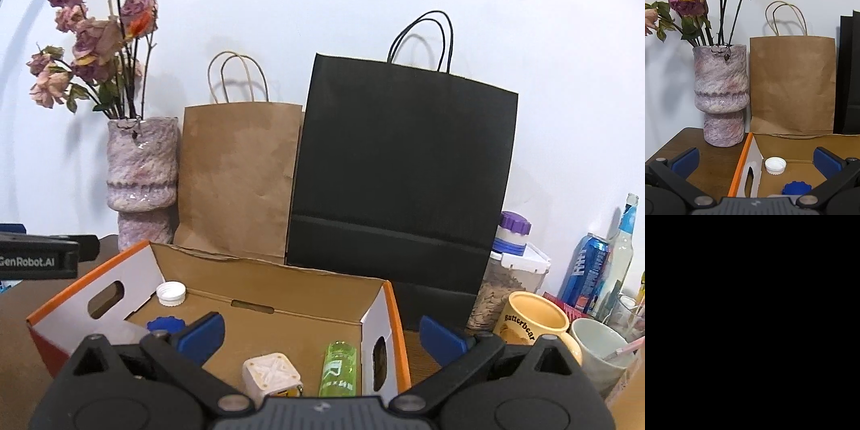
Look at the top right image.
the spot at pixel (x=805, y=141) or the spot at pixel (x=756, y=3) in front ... The spot at pixel (x=805, y=141)
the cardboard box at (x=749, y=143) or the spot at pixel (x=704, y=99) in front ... The cardboard box at (x=749, y=143)
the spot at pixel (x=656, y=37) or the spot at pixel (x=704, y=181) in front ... The spot at pixel (x=704, y=181)
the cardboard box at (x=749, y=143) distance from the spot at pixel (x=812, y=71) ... 21 cm
